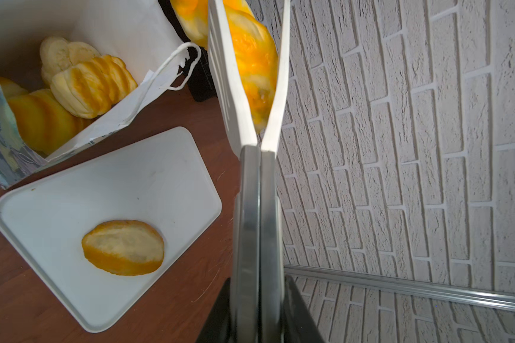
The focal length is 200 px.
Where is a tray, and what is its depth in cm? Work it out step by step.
Pixel: (124, 173)
Edge pixels: (79, 164), (168, 267)
Span in pixels = √((168 - 79)² + (267 - 164)²) = 136 px
Actual span ≈ 27.2 cm
Depth = focal length × actual span / span in pixels = 200 × 27.2 / 136 = 40.0 cm
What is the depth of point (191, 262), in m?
0.533
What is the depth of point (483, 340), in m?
0.527
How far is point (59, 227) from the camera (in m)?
0.335
